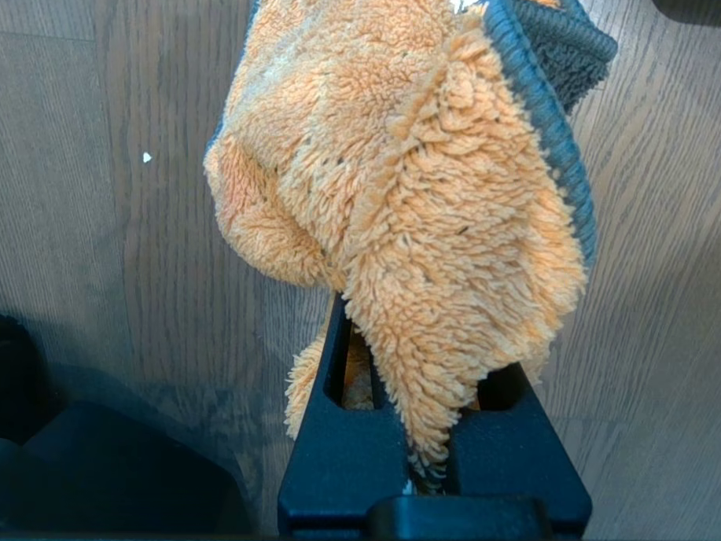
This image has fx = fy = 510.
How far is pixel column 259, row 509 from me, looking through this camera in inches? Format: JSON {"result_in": 22.0}
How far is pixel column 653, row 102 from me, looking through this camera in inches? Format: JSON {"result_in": 15.1}
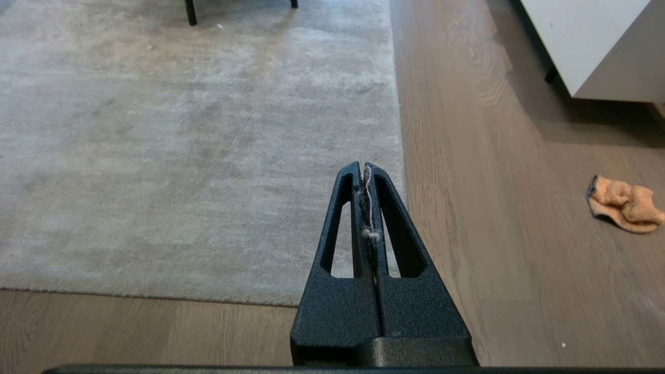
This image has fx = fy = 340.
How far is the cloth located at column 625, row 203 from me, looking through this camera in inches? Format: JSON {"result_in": 33.2}
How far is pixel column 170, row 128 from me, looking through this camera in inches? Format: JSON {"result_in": 37.4}
